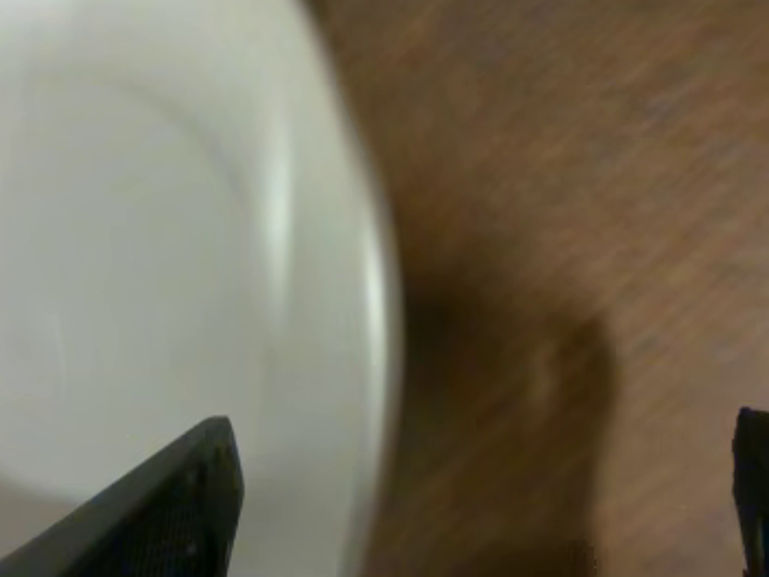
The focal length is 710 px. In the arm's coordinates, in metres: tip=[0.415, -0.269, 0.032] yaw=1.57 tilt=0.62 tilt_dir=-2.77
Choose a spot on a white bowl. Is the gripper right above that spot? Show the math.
White bowl: pixel (86, 267)
Going straight down, the gripper lands at: (521, 413)
Offset right in the image ≈ -0.101 m
Offset up in the image ≈ 0.027 m
Image right, in the arm's axes = (cos(yaw), sin(yaw)) = (cos(1.57), sin(1.57)) = (0.001, 1.000)
Image up, in the arm's axes = (-sin(yaw), cos(yaw)) = (-1.000, 0.001)
Move = offset right · image right + offset up · image up = -0.101 · (0.001, 1.000) + 0.027 · (-1.000, 0.001) = (-0.027, -0.101) m
New position = tip + move = (0.415, -0.269) + (-0.027, -0.101) = (0.388, -0.370) m
Distance to move = √((-0.027)² + (-0.101)²) = 0.105 m
Lined up (within 0.02 m)? 0.105 ≥ 0.02, so no
